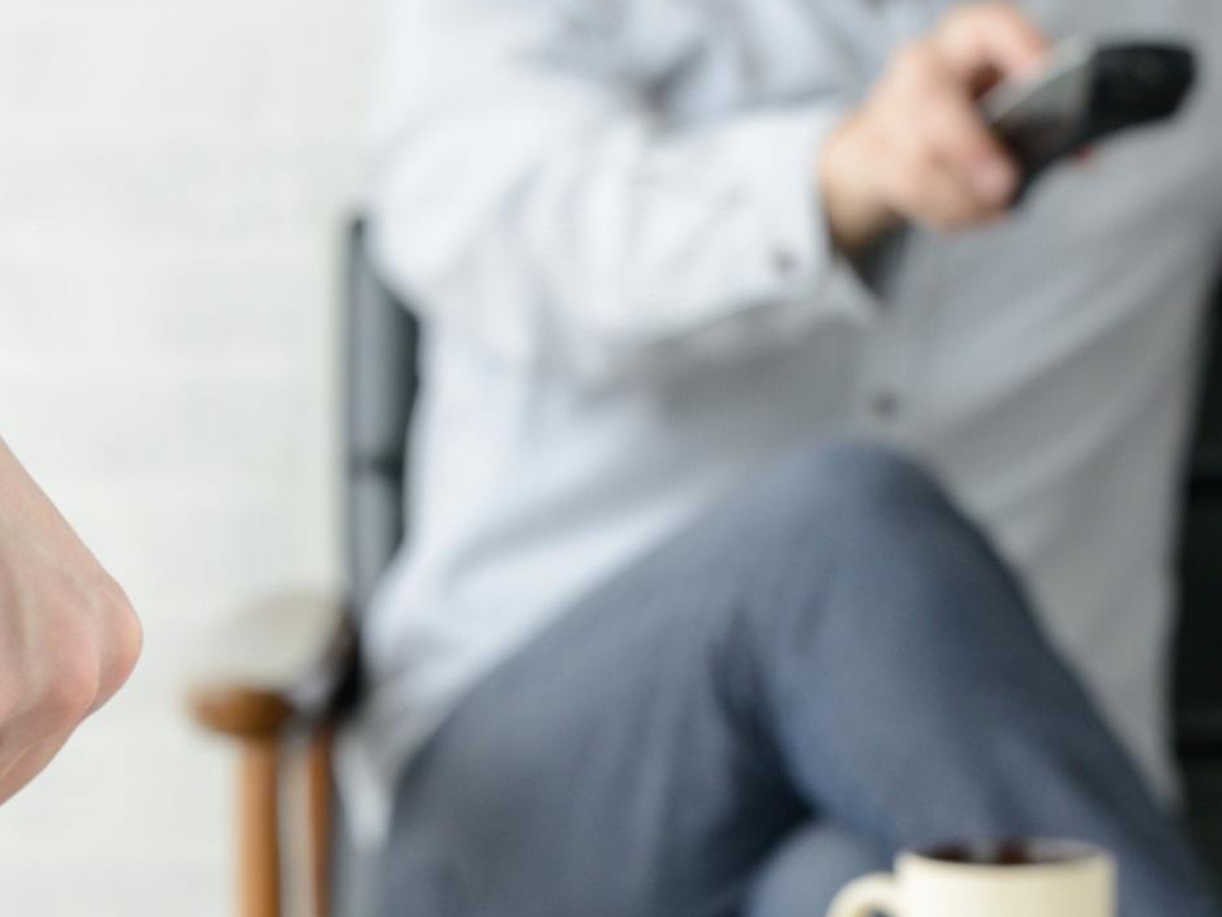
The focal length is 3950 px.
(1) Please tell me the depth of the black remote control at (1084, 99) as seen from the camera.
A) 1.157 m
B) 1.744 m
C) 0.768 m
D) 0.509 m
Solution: B
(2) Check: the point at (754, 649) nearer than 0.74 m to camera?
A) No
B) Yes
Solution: A
